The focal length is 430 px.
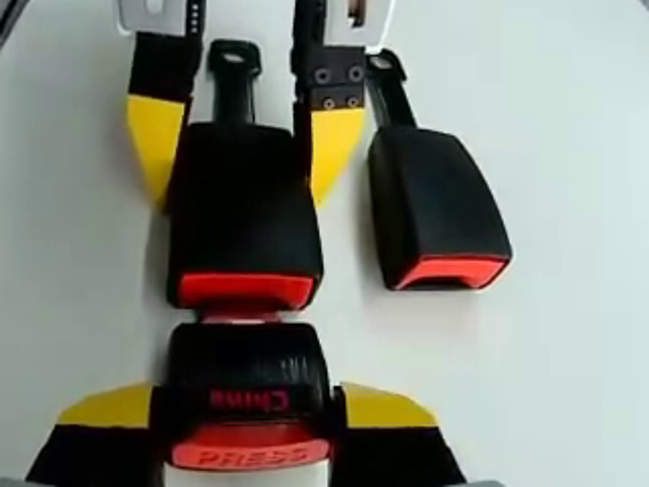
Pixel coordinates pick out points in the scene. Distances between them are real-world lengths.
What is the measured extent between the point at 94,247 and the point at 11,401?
0.219 ft

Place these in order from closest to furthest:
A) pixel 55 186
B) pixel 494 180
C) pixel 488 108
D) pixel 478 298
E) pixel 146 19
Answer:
pixel 146 19, pixel 55 186, pixel 478 298, pixel 494 180, pixel 488 108

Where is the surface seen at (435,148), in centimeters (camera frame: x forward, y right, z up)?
(17.9, 4.9, 4.0)

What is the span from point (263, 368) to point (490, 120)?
21.8 centimetres

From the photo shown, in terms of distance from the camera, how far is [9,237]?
0.438 ft

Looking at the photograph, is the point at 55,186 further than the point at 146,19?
Yes

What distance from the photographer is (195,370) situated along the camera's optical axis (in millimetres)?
116

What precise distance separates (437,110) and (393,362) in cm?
15.5

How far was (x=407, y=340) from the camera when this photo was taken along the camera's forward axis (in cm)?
16.6

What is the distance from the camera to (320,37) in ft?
0.431

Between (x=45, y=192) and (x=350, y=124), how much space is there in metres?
0.126

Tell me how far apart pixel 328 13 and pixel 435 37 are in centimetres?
19.6

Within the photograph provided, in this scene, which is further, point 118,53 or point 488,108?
point 488,108

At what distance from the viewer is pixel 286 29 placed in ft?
0.801

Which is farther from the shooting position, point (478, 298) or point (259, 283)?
point (478, 298)

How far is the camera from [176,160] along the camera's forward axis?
5.75 inches

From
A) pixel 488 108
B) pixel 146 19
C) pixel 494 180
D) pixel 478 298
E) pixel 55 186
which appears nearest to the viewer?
pixel 146 19

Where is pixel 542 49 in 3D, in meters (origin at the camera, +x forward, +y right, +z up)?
(0.339, 0.218, 0.173)

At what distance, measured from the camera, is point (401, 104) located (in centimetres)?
21.5

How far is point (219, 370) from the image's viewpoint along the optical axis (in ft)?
0.384

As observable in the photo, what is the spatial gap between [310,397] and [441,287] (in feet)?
0.272

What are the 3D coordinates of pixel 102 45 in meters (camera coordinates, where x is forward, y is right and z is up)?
(0.198, -0.121, 0.112)

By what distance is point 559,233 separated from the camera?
0.744ft
